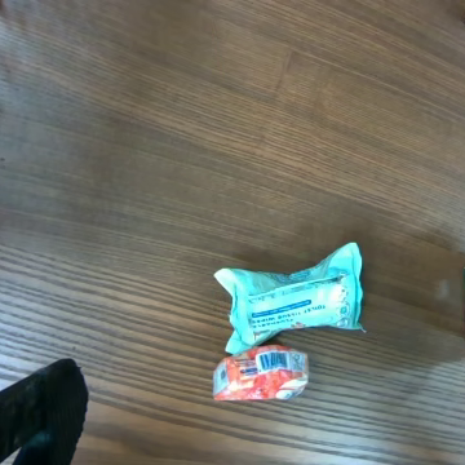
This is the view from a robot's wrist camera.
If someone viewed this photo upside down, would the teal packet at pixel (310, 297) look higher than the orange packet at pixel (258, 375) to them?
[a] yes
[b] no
b
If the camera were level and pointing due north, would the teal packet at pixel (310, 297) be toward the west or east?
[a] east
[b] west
a
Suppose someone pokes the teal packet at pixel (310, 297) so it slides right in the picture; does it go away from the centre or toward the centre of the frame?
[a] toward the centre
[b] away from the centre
b
